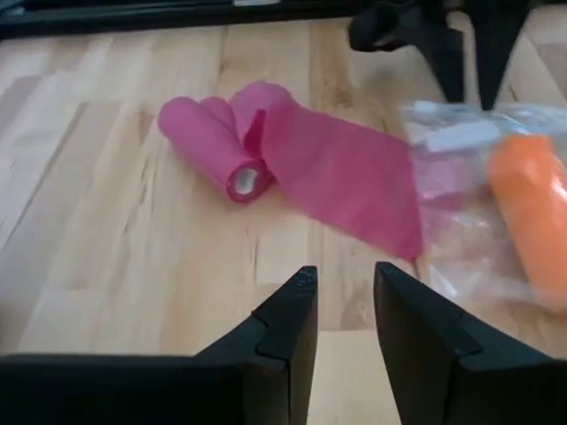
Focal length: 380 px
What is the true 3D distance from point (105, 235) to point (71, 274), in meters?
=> 0.034 meters
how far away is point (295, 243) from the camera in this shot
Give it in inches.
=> 10.3 inches
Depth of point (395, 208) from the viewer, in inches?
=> 10.4 inches
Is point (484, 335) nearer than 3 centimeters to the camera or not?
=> No
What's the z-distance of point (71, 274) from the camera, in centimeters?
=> 27.0 centimeters
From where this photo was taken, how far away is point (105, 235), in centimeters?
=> 28.5 centimeters
